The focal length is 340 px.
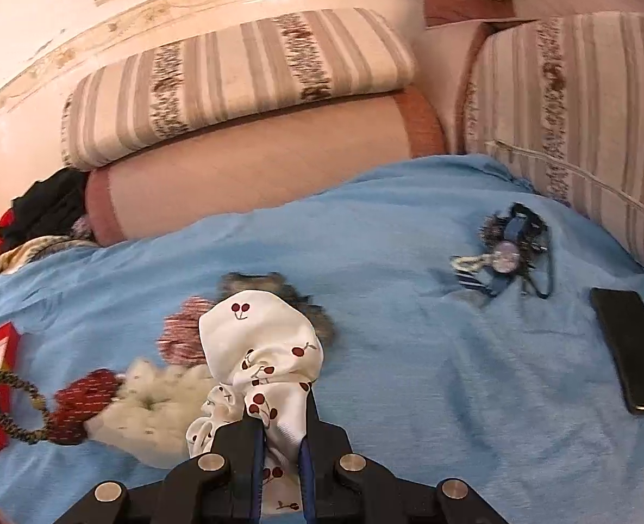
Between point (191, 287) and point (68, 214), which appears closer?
point (191, 287)

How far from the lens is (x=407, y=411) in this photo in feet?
0.691

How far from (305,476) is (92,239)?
0.806 meters

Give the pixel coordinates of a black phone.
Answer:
(637, 351)

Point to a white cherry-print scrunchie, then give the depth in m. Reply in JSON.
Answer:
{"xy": [264, 353], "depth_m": 0.106}

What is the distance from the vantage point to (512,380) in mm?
203

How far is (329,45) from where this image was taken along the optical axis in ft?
1.879

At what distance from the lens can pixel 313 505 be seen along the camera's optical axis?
0.194 feet

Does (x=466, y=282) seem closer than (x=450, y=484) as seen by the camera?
No

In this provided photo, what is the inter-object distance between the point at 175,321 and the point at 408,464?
0.228 metres

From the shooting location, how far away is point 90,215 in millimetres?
629

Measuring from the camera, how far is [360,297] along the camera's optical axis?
12.94 inches

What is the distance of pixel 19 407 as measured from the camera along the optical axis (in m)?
0.235

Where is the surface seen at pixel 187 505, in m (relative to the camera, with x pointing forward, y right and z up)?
(0.051, -0.027, -0.050)

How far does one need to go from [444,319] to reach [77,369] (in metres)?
0.385

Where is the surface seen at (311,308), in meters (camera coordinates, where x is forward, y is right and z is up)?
(0.284, -0.009, -0.039)

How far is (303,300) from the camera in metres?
0.289

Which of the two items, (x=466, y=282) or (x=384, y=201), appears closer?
(x=466, y=282)

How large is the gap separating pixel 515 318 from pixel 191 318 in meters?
0.301
